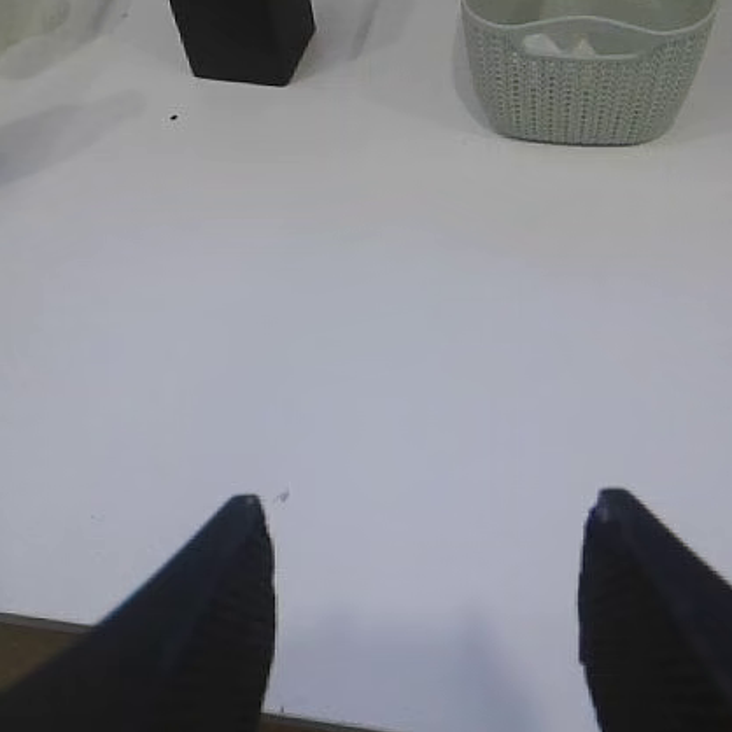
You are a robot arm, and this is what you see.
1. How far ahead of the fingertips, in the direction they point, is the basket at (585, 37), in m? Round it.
0.41 metres
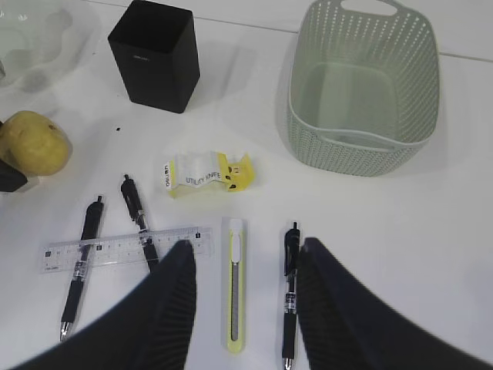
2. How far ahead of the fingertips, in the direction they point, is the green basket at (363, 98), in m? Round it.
0.39 metres
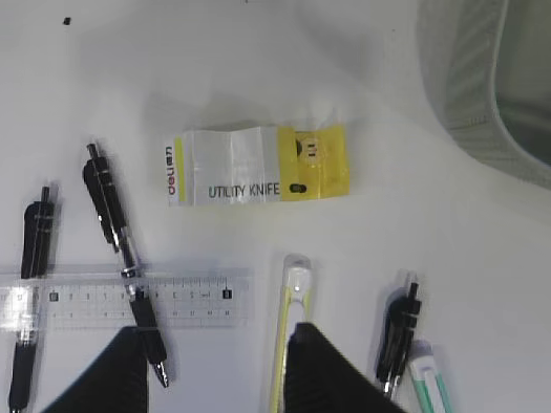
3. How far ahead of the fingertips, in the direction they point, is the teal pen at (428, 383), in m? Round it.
0.12 metres
